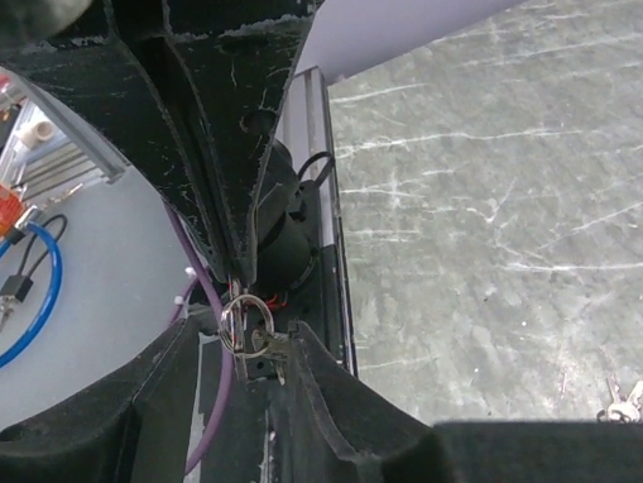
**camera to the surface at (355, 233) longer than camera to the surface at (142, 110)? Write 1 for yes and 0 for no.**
1

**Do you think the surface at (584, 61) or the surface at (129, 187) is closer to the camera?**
the surface at (584, 61)

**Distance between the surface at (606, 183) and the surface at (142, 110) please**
393 millimetres

